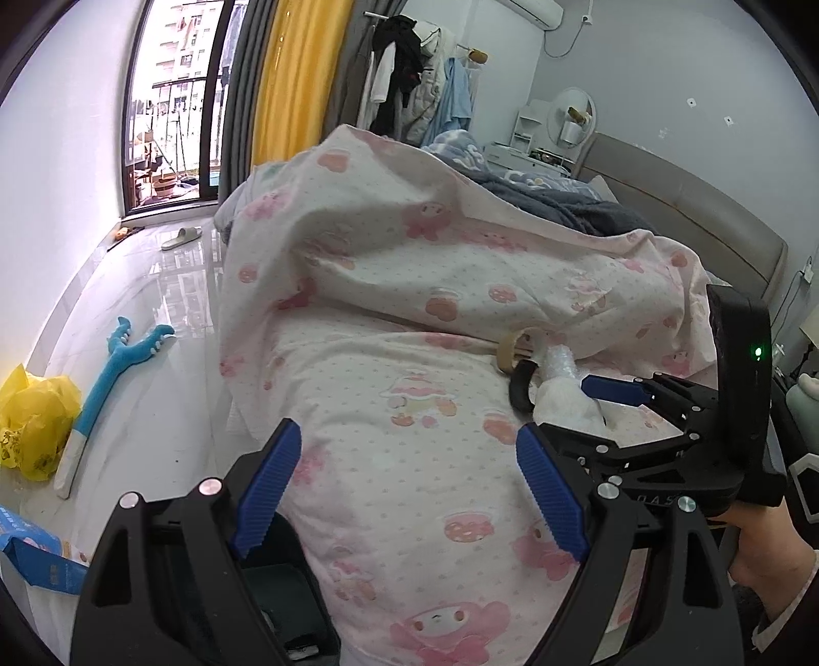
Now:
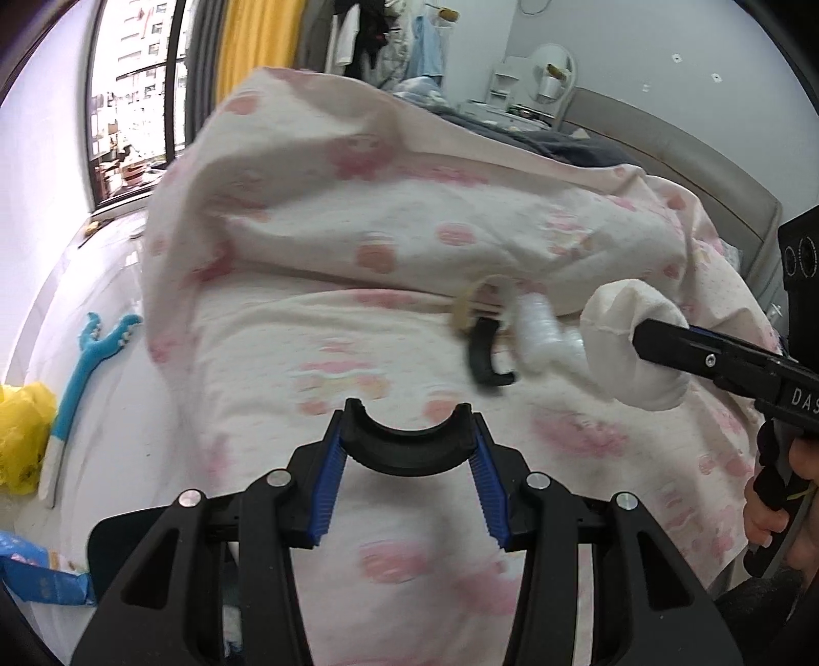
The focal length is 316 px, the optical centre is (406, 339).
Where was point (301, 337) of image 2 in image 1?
[386, 367]
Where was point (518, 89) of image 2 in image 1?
[541, 132]
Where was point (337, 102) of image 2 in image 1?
[411, 170]
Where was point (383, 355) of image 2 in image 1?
[451, 385]
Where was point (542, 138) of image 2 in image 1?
[567, 200]
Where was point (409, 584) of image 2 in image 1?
[479, 542]
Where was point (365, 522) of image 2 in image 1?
[447, 500]
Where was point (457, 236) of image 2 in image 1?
[504, 295]
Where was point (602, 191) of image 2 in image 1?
[616, 255]
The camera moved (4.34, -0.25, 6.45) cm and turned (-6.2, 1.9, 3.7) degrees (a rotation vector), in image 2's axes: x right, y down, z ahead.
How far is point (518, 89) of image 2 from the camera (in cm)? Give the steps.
In image 1: (541, 132)
Lens distortion: too large to triangulate
Depth ≈ 173.7 cm
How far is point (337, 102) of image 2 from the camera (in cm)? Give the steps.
In image 1: (411, 170)
Lens distortion: too large to triangulate
Depth ≈ 21.1 cm
